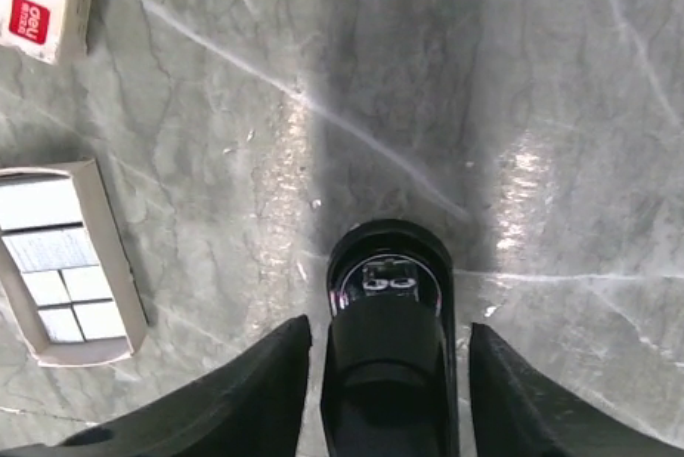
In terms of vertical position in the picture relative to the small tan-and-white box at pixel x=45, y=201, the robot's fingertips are further down.
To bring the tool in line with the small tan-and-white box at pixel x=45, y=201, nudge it left.
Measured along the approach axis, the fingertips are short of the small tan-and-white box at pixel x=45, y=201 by 1 in.
